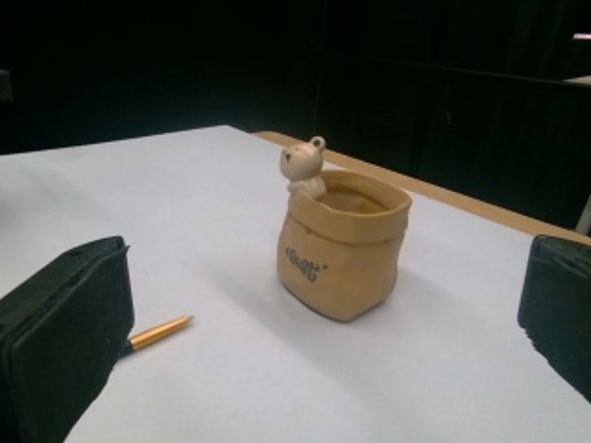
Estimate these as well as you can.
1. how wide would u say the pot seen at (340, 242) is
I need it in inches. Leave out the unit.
3.0
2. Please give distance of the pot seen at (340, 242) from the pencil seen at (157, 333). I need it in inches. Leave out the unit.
4.6
